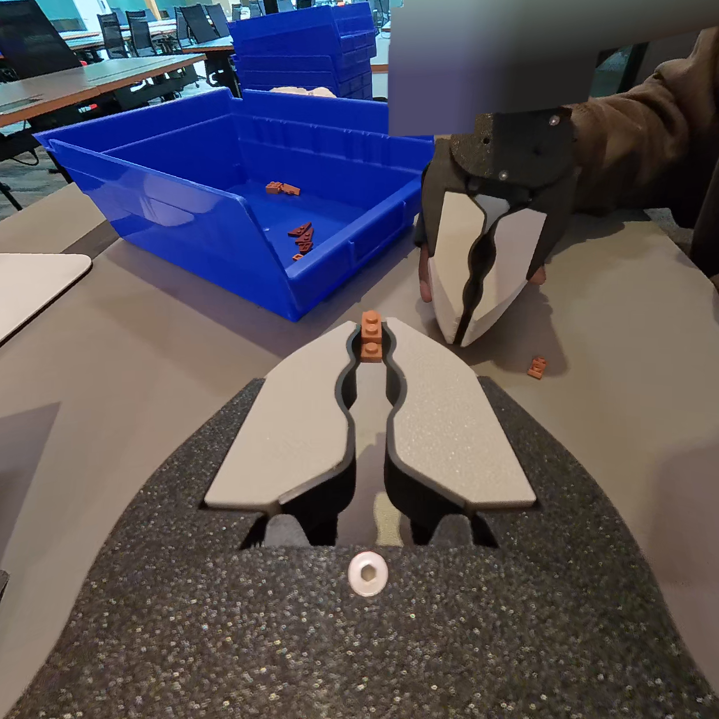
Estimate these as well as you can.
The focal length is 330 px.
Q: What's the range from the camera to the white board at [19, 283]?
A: 32.2cm
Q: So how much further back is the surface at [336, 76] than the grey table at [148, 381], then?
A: 50.0cm
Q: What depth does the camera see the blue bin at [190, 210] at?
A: 22.2cm
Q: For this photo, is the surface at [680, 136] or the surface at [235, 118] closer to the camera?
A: the surface at [680, 136]
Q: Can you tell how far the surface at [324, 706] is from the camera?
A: 4.0cm
